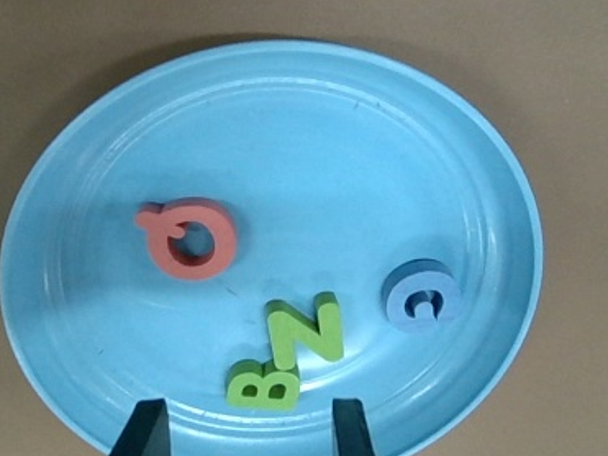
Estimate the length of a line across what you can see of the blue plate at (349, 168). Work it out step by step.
Real size ≈ 19.4 cm
Opposite edges: (0, 266), (541, 266)
Apparent size = 541 - 0 = 541 px
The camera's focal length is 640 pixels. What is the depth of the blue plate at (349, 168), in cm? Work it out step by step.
Distance from the camera = focal length × real size / apparent size = 640 × 19.4 / 541 = 23.0 cm
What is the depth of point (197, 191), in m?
0.234
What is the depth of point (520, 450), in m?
0.317
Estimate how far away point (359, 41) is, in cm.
21.9
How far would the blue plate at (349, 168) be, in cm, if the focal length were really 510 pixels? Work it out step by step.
Distance from the camera = focal length × real size / apparent size = 510 × 19.4 / 541 = 18.3 cm
